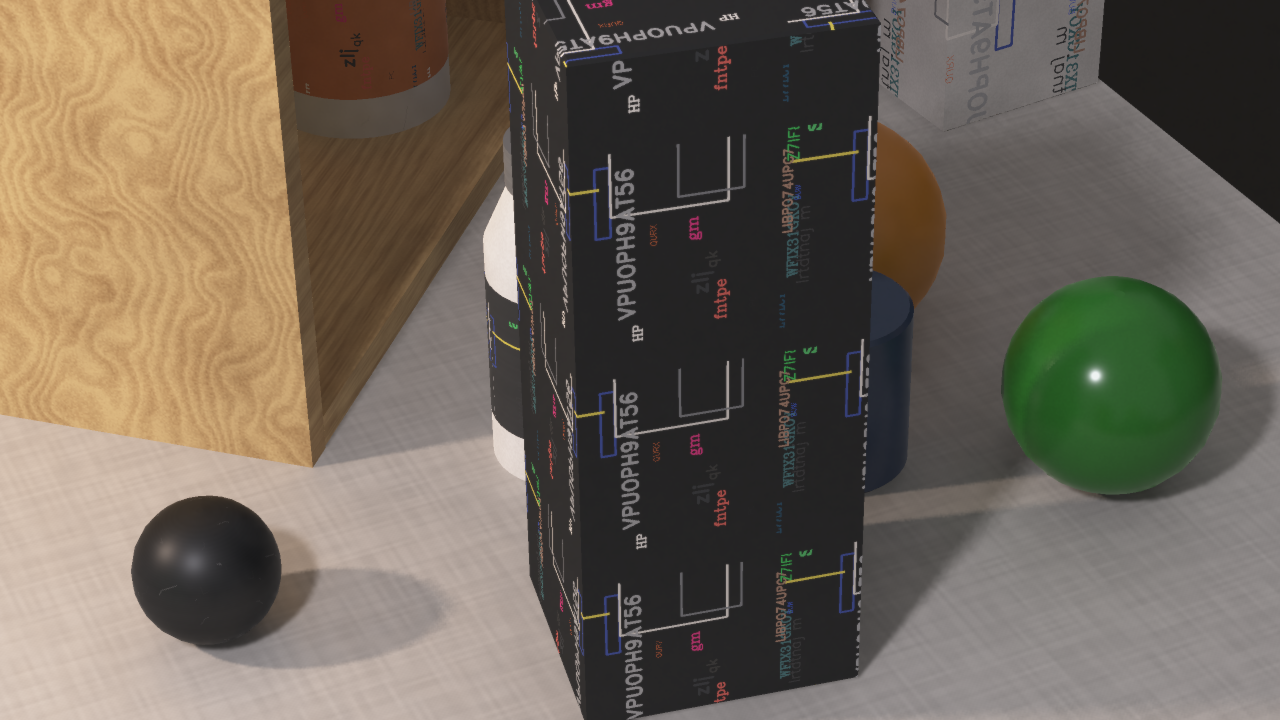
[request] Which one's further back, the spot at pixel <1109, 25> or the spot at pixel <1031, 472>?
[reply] The spot at pixel <1109, 25>
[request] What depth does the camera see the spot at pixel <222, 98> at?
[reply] 81.5 cm
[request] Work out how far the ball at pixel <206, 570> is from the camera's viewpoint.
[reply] 78.8 cm
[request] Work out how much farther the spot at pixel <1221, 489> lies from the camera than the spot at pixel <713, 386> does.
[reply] 13.2 cm
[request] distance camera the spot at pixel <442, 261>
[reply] 96.8 cm
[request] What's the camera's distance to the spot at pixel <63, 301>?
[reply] 87.1 cm
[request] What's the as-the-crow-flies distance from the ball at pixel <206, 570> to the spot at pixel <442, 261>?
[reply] 20.5 cm
